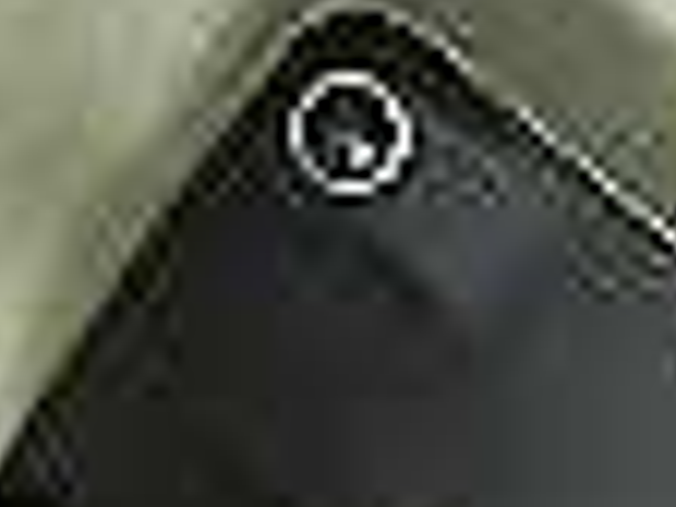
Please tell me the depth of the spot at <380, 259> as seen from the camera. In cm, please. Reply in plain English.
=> Maybe 50 centimeters.
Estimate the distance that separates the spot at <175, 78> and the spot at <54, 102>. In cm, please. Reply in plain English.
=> Roughly 11 centimeters.
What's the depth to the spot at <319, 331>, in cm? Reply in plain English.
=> Approximately 52 centimeters.
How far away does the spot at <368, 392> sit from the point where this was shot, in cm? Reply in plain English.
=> Somewhere near 52 centimeters.
